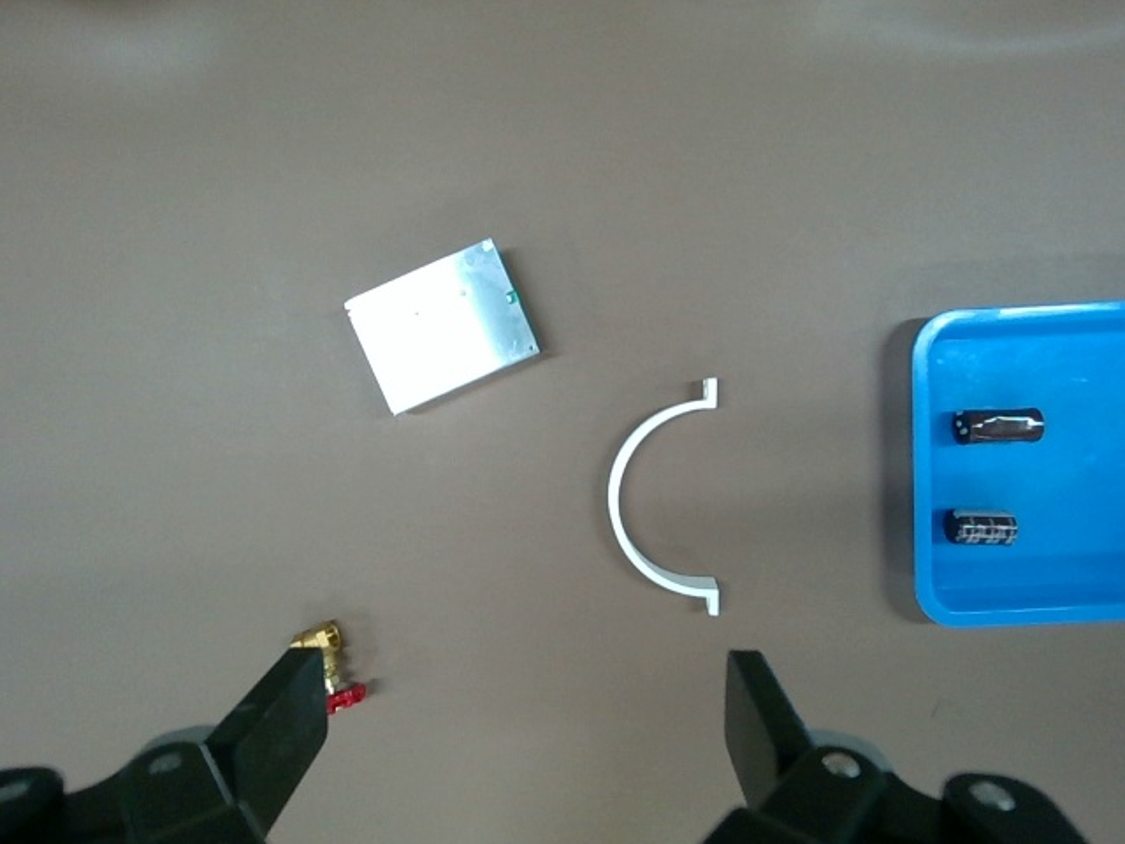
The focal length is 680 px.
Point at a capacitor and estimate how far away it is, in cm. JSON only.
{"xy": [995, 426], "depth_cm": 55.3}
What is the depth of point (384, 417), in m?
0.589
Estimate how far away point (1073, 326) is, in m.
0.562
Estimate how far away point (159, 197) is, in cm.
57.8
